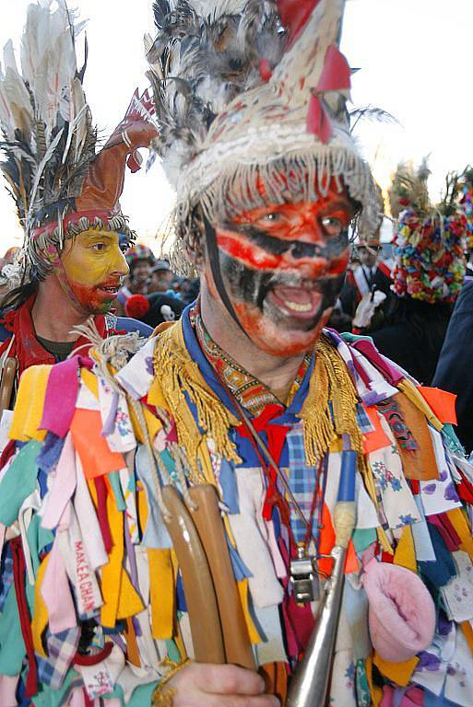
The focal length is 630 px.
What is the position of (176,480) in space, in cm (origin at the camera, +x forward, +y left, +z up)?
(146, 14, -29)

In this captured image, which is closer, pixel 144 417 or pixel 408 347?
pixel 144 417

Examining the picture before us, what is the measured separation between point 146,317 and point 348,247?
4163 millimetres

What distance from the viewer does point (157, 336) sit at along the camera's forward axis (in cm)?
174

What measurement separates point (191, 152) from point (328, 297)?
469 mm

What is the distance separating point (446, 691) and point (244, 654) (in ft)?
1.65

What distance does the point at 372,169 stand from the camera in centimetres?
151

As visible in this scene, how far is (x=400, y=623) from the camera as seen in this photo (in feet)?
4.50

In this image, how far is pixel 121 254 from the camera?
10.6 feet

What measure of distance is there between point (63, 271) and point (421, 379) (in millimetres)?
2435

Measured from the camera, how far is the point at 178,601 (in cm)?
142

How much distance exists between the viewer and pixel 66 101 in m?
2.90

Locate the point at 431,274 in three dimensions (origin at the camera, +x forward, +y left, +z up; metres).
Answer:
(4.24, -1.31, 0.53)

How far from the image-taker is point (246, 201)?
4.50 feet

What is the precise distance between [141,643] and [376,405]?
2.70ft

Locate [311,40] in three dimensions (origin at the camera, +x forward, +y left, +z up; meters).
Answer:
(1.32, -0.16, 0.65)

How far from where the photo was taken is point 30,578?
1.39 m

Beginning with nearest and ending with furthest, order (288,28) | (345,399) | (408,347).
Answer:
(288,28)
(345,399)
(408,347)

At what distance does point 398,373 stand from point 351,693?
811 mm

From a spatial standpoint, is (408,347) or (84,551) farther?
(408,347)

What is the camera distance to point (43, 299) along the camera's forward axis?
323cm

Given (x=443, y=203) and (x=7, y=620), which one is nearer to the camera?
(x=7, y=620)

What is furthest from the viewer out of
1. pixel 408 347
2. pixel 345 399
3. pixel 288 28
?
pixel 408 347
